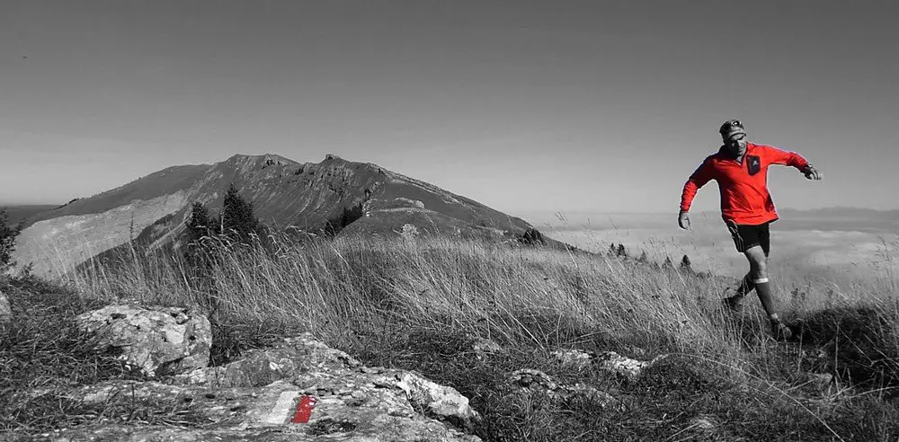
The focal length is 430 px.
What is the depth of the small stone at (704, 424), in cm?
242.8
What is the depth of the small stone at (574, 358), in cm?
336.3
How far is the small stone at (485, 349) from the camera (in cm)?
351.8
